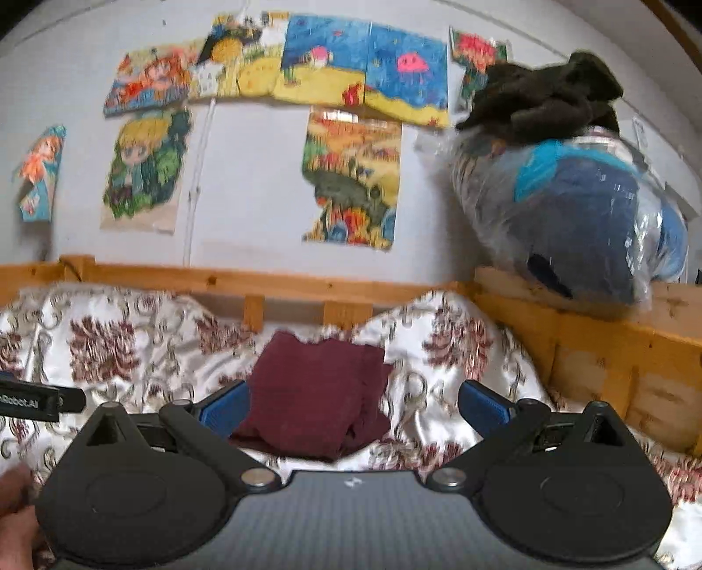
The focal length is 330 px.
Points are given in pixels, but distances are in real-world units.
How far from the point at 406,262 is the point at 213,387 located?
570 millimetres

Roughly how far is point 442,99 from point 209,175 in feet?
2.27

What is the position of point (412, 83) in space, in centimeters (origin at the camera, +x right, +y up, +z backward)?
(16.6, 64.6, -77.6)

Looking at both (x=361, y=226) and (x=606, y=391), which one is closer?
(x=606, y=391)

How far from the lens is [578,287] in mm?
387

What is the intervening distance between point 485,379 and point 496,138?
500 mm

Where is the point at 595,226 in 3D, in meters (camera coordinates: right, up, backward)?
(0.322, 0.107, -0.340)

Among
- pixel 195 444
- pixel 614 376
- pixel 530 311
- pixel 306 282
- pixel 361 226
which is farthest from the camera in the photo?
pixel 361 226

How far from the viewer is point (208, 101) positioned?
696mm

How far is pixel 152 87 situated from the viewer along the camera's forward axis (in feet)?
2.13

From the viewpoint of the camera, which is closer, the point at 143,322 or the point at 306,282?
the point at 143,322

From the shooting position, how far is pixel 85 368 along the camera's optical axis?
0.40 metres

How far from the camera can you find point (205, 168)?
728 millimetres

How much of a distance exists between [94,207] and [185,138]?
333 millimetres

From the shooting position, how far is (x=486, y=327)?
62.0 centimetres

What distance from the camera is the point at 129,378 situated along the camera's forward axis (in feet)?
1.51

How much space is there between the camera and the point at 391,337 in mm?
638

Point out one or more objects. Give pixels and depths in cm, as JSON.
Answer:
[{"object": "maroon cloth", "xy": [314, 395], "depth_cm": 46.8}, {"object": "wall", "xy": [252, 183], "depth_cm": 75.8}, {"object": "dark green garment", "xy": [544, 99], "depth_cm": 48.5}]
